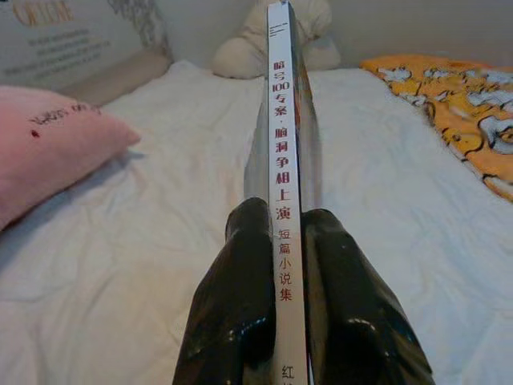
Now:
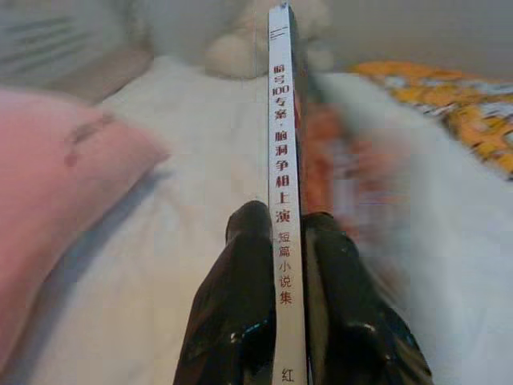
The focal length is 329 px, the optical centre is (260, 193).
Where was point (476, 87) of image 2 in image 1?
[487, 76]
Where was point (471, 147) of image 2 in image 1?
[443, 132]
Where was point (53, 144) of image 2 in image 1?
[23, 123]
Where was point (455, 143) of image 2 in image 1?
[431, 130]
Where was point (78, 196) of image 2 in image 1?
[35, 161]
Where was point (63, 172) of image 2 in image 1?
[26, 143]
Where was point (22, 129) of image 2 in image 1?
[2, 112]
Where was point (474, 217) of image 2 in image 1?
[407, 193]
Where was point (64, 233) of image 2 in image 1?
[17, 186]
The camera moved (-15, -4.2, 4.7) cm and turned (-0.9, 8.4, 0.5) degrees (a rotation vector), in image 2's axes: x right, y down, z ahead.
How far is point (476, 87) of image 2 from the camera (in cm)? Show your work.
In image 1: (487, 76)
Lens distortion: small
With the camera's turn undone = (487, 76) rotated by (0.9, -8.4, -0.5) degrees = (422, 78)
Parallax in x = 422 − 476 = -54 px
Pixels from centre = 422 − 260 = 162 px
Depth = (focal length × move right − pixels from centre × move ahead) ÷ parallax = (329 × (-15) − 162 × 4.7) ÷ (-54) = (-4935 − 761.4) ÷ (-54) = -5696.4 ÷ (-54) = 105.5 cm
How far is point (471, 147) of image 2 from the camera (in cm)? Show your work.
In image 1: (443, 132)
Lens distortion: small
With the camera's turn undone = (443, 132) rotated by (0.9, -8.4, -0.5) degrees = (384, 130)
Parallax in x = 384 − 471 = -87 px
Pixels from centre = 384 − 260 = 124 px
Depth = (focal length × move right − pixels from centre × move ahead) ÷ parallax = (329 × (-15) − 124 × 4.7) ÷ (-87) = (-4935 − 582.8) ÷ (-87) = -5517.8 ÷ (-87) = 63.4 cm
